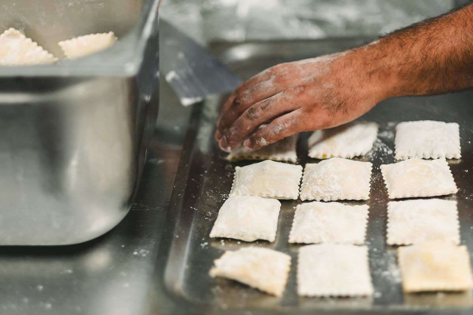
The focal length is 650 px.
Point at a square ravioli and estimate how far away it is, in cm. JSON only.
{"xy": [329, 223], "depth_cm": 51.9}
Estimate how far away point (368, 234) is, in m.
0.523
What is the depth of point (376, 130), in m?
0.623
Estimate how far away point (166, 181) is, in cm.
58.8
